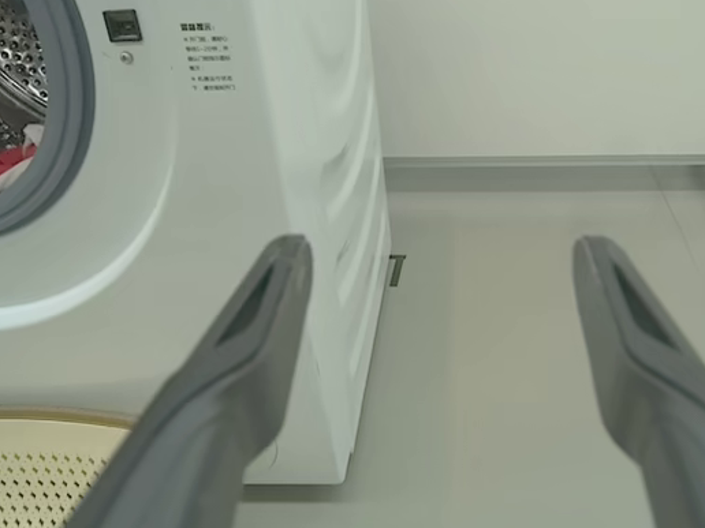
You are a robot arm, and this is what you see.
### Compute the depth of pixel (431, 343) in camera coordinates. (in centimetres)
It's about 85.8 centimetres away.

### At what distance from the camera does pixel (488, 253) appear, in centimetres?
Estimated at 100.9 centimetres.

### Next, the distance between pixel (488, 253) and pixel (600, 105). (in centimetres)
It comes to 29.9 centimetres.

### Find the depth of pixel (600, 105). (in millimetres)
1016 millimetres.

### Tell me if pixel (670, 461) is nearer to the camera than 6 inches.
yes

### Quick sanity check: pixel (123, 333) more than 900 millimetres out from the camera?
no

